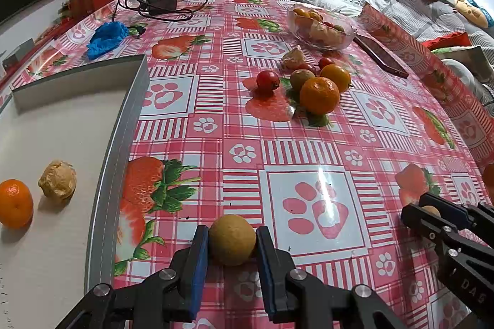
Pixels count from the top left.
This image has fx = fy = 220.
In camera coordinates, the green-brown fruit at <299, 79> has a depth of 19.4 cm.
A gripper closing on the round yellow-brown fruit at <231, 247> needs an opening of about 2.3 cm.
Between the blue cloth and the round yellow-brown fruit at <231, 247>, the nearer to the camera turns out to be the round yellow-brown fruit.
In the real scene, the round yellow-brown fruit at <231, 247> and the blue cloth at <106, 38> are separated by 38.7 cm, point to point.
